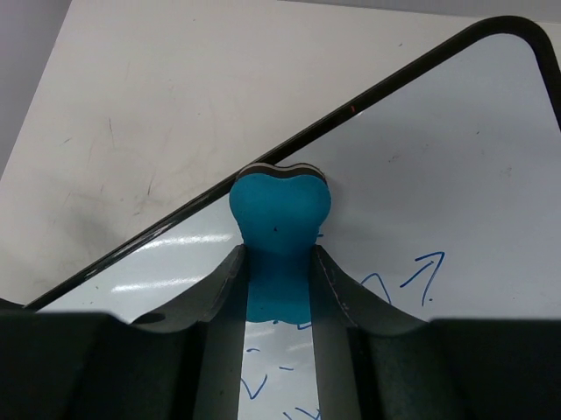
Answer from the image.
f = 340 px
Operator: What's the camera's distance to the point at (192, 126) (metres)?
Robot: 0.361
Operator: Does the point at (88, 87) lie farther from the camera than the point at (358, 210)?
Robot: Yes.
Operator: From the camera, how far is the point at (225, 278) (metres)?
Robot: 0.102
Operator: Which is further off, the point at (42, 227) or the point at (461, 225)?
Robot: point at (42, 227)
